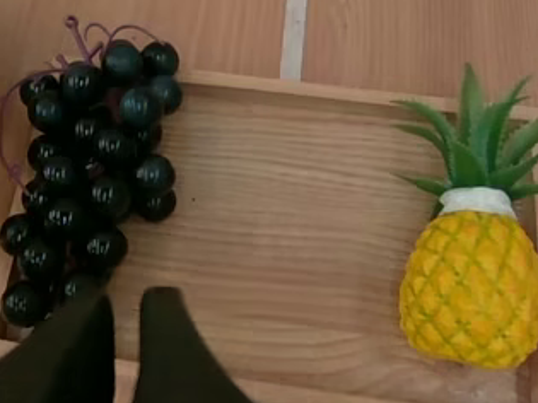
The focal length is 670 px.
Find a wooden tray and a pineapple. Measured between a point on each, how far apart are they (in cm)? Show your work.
Wooden tray: at (287, 241), depth ≈ 33.4 cm
Pineapple: at (473, 282), depth ≈ 26.4 cm
Offset across the image ≈ 6.6 cm
Depth offset = 33.4 − 26.4 = 7.0 cm
Distance = √(offset across the image² + depth offset²) = √(6.6² + 7.0²) = 9.6 cm
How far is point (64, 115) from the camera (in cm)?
32.0
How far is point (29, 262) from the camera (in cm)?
29.4
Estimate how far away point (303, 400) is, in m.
0.289
